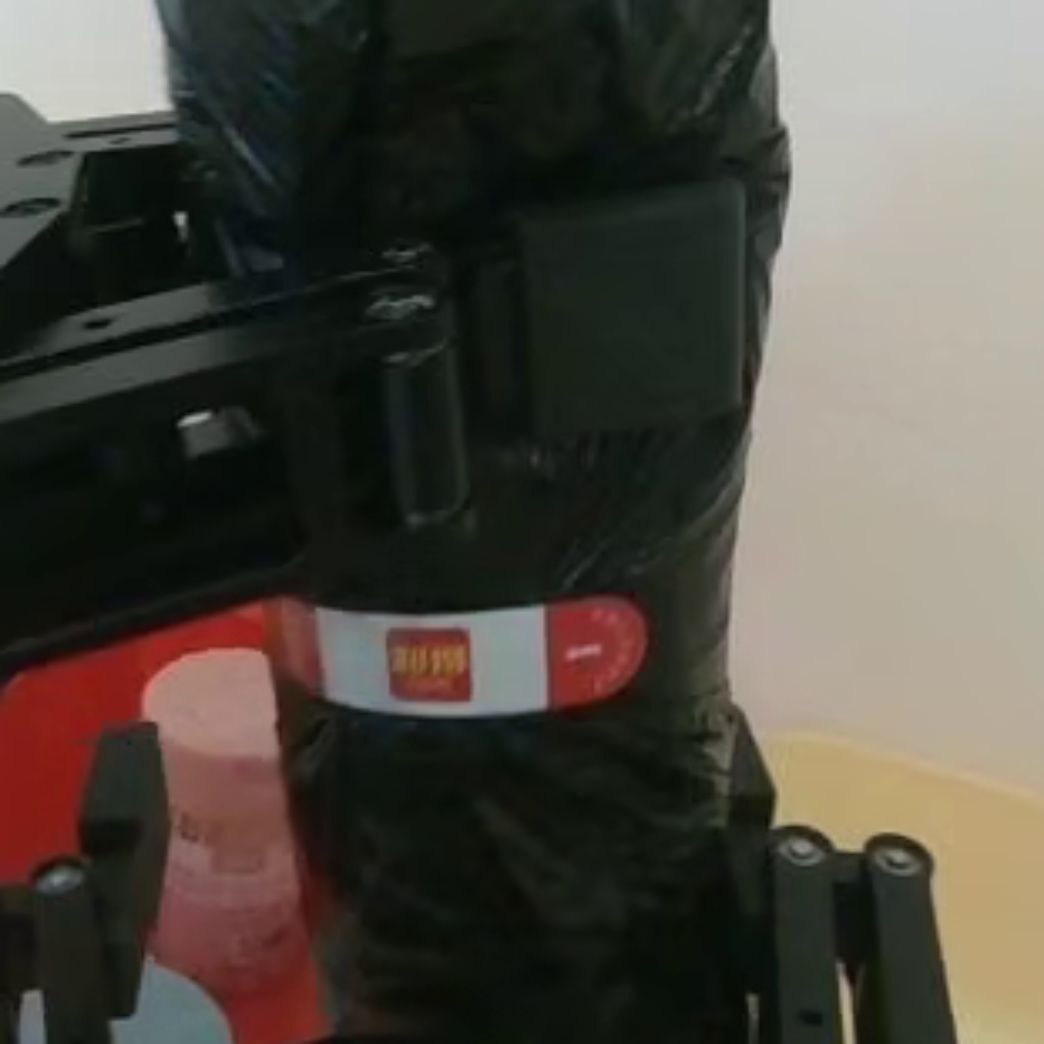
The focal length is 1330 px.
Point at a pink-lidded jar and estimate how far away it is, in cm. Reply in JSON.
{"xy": [229, 931], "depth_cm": 34.6}
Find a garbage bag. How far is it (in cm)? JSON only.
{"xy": [454, 8], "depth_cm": 9.4}
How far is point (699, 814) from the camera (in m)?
0.130
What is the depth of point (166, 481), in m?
0.106
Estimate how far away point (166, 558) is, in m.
0.105
